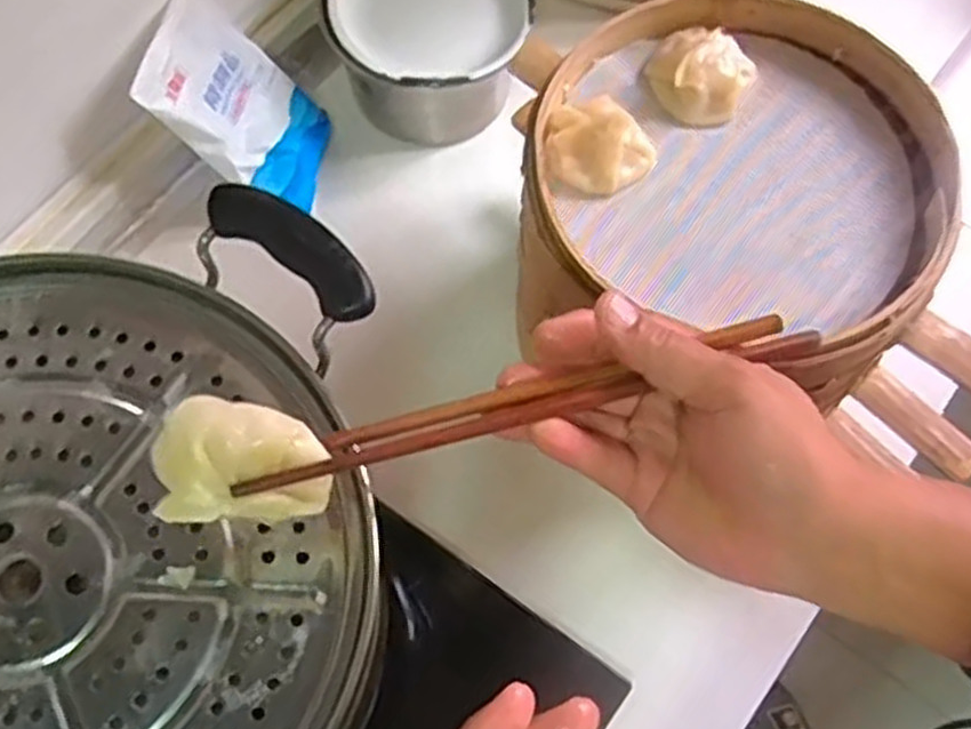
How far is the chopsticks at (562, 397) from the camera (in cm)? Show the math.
Edges: (238, 483), (819, 338)
Real span ≈ 24.1 cm
Span in pixels = √((819 - 238)² + (483 - 338)²) = 599 px
Focal length ≈ 910 px
Distance = focal length × real span / span in pixels = 910 × 24.1 / 599 = 36.6 cm
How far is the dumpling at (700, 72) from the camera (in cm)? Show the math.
Edges: (643, 78), (757, 78)
Real span ≈ 6.9 cm
Span in pixels = 757 - 643 = 114 px
Distance = focal length × real span / span in pixels = 910 × 6.9 / 114 = 55.1 cm
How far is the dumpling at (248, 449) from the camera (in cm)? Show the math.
Edges: (150, 455), (329, 455)
Real span ≈ 6.7 cm
Span in pixels = 329 - 150 = 179 px
Distance = focal length × real span / span in pixels = 910 × 6.7 / 179 = 34.1 cm
